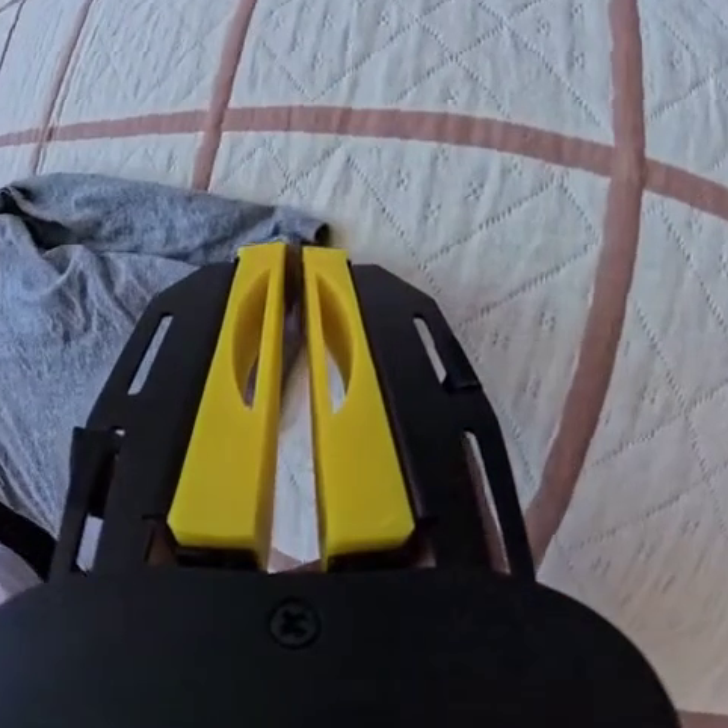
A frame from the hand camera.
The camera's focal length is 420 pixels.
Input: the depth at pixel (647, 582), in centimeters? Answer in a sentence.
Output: The estimated depth of pixel (647, 582) from the camera is 13.6 cm.
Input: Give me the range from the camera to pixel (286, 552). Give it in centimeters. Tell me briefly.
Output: The camera's distance to pixel (286, 552) comes out to 19.0 cm.
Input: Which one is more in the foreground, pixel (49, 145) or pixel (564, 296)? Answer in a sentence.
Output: Of pixel (49, 145) and pixel (564, 296), the lower depth value goes to pixel (564, 296).
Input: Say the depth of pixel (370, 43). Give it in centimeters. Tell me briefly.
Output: In camera coordinates, pixel (370, 43) has a depth of 15.6 cm.
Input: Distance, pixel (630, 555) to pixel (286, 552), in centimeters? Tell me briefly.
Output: Pixel (630, 555) and pixel (286, 552) sit about 14.7 cm from each other.
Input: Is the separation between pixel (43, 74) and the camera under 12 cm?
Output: no
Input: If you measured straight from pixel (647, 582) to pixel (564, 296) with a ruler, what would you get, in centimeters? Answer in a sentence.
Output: Pixel (564, 296) lies at a distance from pixel (647, 582) of about 11.6 cm.
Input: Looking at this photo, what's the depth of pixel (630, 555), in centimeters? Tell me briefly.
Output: The image puts pixel (630, 555) at a depth of 13.9 cm.
